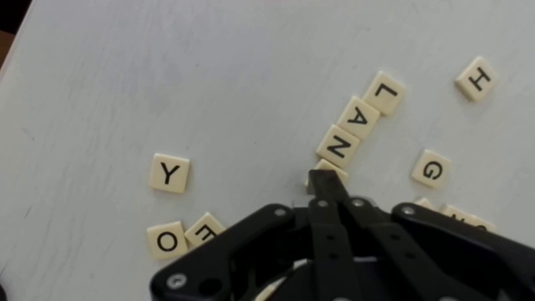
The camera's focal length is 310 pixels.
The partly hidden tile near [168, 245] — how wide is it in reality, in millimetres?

19

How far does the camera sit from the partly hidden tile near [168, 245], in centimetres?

16.8

